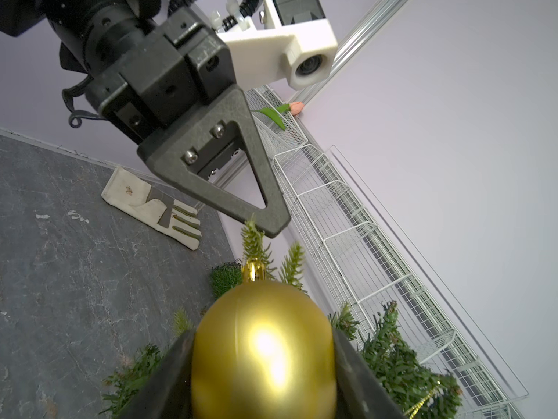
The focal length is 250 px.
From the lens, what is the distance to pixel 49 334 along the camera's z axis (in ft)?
1.057

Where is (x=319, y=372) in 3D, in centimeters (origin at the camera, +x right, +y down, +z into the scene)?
(1.2, 4.5, 7.6)

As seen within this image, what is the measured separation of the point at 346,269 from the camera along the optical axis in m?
0.591

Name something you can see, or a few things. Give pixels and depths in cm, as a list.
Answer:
- matte gold ornament [262, 358]: 7.2 cm
- work glove [155, 213]: 60.4 cm

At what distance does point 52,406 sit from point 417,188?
0.686 metres

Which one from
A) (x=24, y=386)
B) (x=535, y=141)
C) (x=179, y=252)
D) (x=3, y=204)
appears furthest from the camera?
(x=179, y=252)

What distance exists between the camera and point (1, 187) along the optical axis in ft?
1.222

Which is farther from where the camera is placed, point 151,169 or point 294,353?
point 151,169

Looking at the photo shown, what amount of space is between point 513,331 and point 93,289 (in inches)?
27.41

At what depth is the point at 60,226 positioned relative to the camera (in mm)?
412

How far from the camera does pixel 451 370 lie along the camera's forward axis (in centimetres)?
46.6

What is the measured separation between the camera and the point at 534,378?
41.5cm

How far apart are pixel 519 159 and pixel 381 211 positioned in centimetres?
23.7

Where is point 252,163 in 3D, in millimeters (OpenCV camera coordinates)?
(-12, -20, 113)

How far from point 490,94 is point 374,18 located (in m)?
0.351

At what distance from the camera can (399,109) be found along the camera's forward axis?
610 millimetres

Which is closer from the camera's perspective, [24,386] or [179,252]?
[24,386]

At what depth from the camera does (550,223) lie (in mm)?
439
